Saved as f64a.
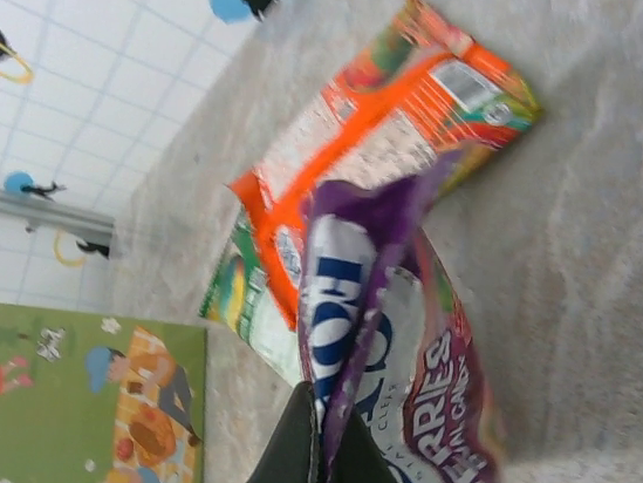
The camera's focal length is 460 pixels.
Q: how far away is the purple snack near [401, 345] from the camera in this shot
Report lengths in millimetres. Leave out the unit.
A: 102
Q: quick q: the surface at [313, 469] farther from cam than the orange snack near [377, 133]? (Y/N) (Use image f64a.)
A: N.
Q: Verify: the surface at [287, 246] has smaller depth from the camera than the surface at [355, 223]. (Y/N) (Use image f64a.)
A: N.
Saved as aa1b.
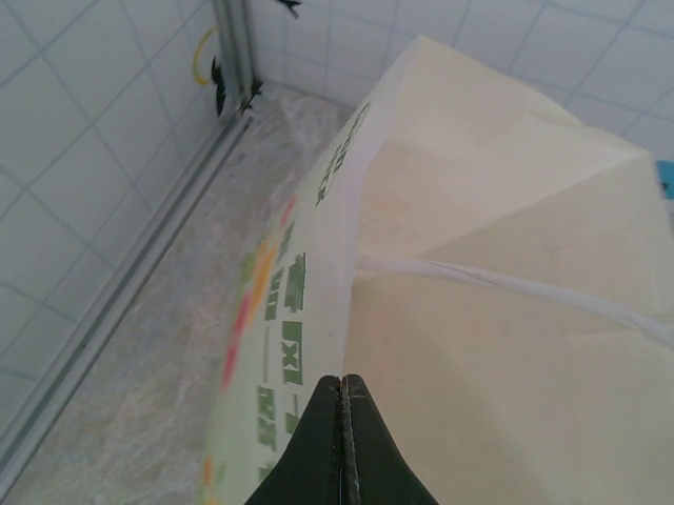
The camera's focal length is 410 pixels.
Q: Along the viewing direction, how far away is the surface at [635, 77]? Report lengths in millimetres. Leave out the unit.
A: 422
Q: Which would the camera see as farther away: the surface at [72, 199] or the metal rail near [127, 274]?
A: metal rail near [127, 274]
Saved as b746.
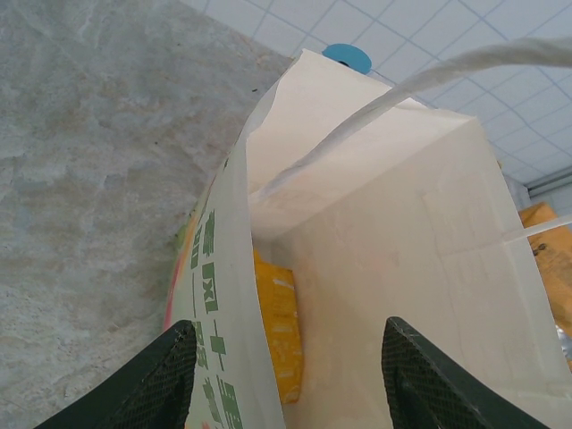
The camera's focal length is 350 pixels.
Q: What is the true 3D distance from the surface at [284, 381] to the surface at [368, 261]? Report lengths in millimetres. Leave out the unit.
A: 138
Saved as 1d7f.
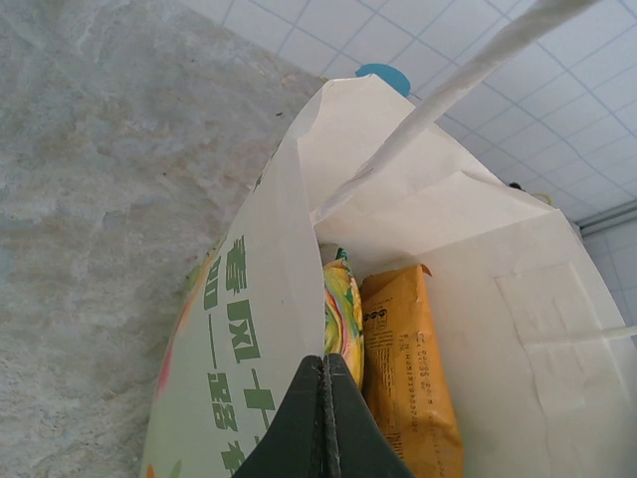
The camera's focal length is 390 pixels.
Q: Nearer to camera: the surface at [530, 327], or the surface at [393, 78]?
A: surface at [530, 327]
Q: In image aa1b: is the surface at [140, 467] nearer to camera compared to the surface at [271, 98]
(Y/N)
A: Y.
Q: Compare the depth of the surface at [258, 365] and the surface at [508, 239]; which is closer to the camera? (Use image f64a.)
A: surface at [508, 239]
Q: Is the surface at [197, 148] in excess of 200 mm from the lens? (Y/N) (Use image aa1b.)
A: Y.
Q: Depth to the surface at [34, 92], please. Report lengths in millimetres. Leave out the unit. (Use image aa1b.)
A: 315
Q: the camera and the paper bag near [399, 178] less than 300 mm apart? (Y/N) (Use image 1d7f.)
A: Y.
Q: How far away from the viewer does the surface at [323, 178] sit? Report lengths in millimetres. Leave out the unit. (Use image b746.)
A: 265
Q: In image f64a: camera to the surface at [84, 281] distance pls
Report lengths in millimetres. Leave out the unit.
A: 834
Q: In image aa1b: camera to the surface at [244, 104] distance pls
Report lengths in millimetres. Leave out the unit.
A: 594
